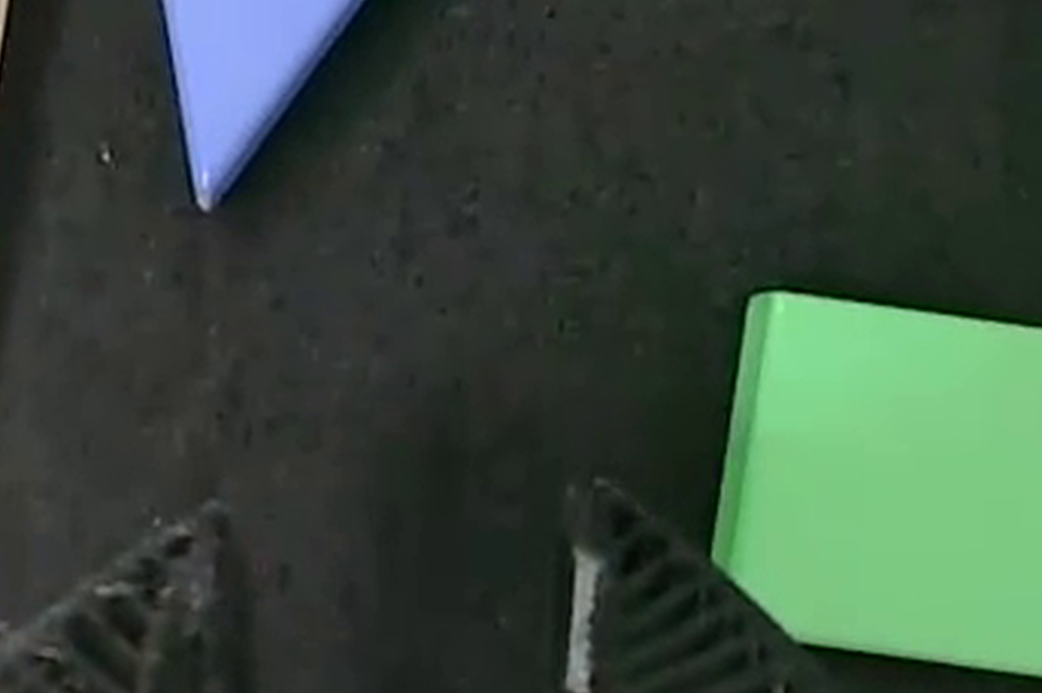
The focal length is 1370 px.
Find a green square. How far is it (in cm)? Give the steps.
Position in the image: (907, 476)
Edge pixels: (882, 651), (932, 313)
Apparent size = sqrt((932 - 882)^2 + (651 - 313)^2) = 342 px
Physical size: about 3.5 cm
Depth = focal length * physical size / apparent size = 1370 * 3.5 / 342 = 14.0 cm
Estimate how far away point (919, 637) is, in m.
0.14
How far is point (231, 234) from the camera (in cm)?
14.9
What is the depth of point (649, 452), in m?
0.15
